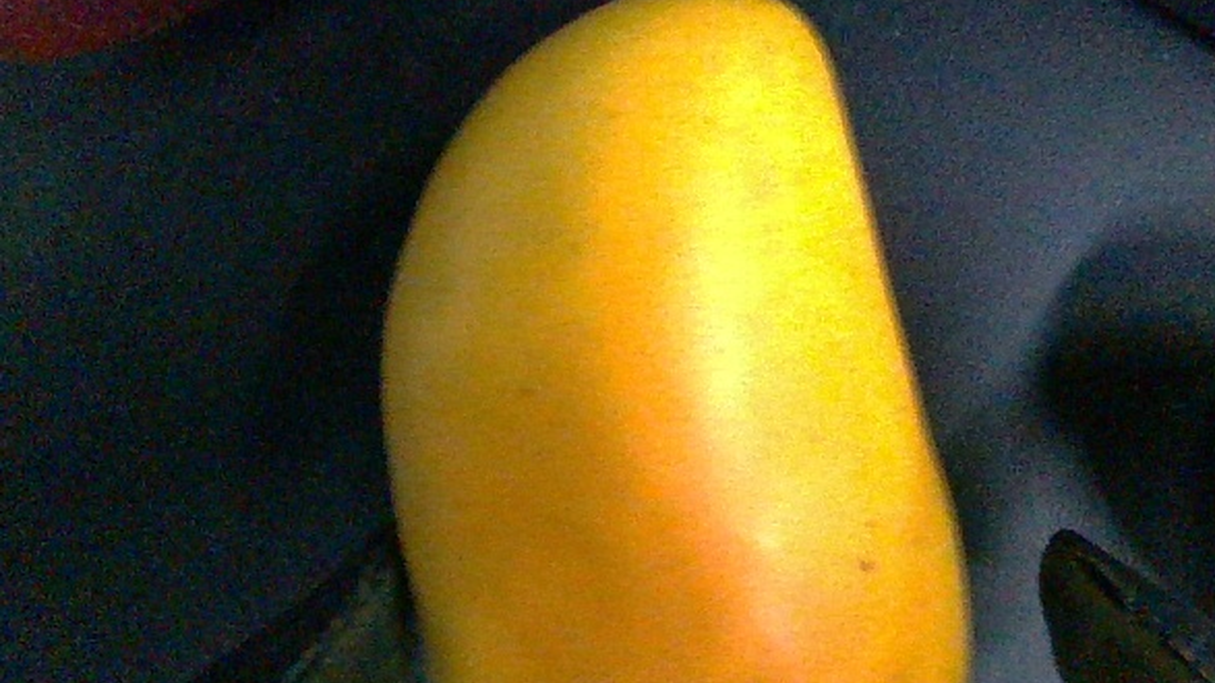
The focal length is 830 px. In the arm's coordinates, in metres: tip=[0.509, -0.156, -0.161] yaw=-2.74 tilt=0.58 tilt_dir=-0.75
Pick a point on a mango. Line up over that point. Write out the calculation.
Mango: at (663, 402)
Spot straight below the gripper: (727, 555)
Error right in the image ~ 0.000 m
Error up in the image ~ 0.020 m
Image right, in the arm's axes = (cos(yaw), sin(yaw)) = (cos(-2.74), sin(-2.74)) = (-0.920, -0.391)
Image up, in the arm's axes = (-sin(yaw), cos(yaw)) = (0.391, -0.920)
Move = error right * image right + error up * image up = 0.000 * (-0.920, -0.391) + 0.020 * (0.391, -0.920) = (0.008, -0.018) m
Target = tip + move = (0.509, -0.156) + (0.008, -0.018) = (0.517, -0.174) m
Distance to move = sqrt(0.008**2 + (-0.018)**2) = 0.01970 m
Already lined up (within 0.02 m)? 0.01970 < 0.02, so yes
